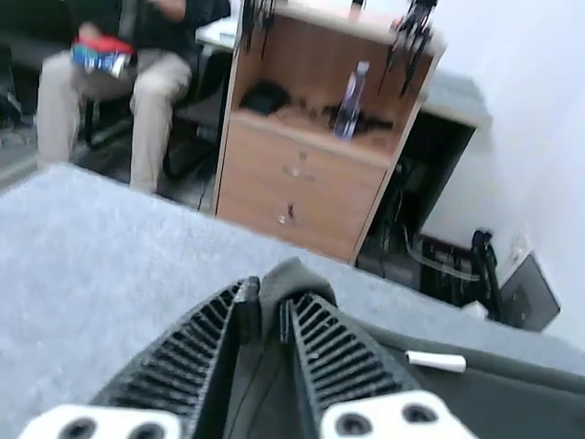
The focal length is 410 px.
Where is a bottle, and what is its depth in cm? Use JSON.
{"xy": [349, 101], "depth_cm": 131.6}
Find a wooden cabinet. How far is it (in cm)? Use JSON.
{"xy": [311, 175], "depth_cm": 135.8}
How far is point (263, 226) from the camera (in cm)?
152.8
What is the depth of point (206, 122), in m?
1.761
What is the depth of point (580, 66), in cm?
120.4
